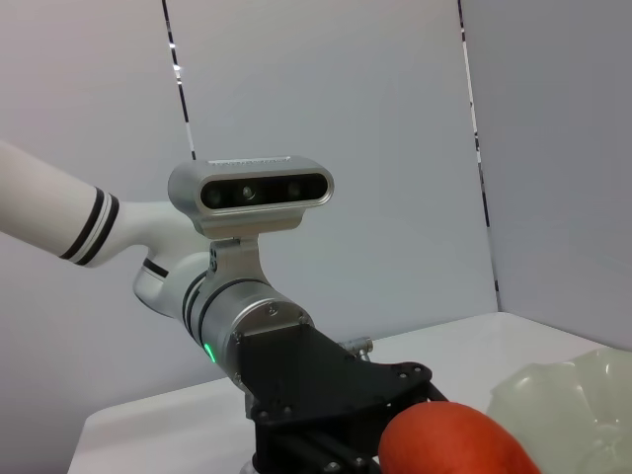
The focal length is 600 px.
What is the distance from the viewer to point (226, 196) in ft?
1.084

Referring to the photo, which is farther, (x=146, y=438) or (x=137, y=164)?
(x=137, y=164)

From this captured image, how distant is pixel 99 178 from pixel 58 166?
1.97 inches

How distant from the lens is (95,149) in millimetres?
778

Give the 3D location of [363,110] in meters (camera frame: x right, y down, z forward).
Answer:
(0.058, -0.180, 0.840)

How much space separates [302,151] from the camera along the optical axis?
2.725 ft

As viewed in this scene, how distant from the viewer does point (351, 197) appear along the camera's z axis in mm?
850

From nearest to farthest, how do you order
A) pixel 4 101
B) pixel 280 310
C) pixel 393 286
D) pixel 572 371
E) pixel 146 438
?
pixel 280 310 → pixel 572 371 → pixel 146 438 → pixel 4 101 → pixel 393 286

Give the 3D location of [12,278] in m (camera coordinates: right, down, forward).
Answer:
(-0.394, 0.051, 0.768)

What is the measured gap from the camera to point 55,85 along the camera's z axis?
29.93 inches

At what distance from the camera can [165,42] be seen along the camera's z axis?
782 millimetres

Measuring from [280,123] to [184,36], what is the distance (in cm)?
16.7

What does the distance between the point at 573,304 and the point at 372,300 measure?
270mm

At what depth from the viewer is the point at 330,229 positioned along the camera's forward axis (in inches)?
33.47

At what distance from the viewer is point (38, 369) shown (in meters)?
0.783

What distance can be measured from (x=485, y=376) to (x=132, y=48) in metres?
0.590

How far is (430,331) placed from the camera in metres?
0.860

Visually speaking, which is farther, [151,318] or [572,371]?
[151,318]

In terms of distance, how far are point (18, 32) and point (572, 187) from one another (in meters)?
0.694

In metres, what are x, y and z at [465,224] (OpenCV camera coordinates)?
(0.211, -0.020, 0.885)

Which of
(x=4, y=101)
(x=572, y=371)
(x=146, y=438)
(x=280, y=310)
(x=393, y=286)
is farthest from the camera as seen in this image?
(x=393, y=286)

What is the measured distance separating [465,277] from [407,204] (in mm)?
143

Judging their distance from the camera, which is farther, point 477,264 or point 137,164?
point 477,264
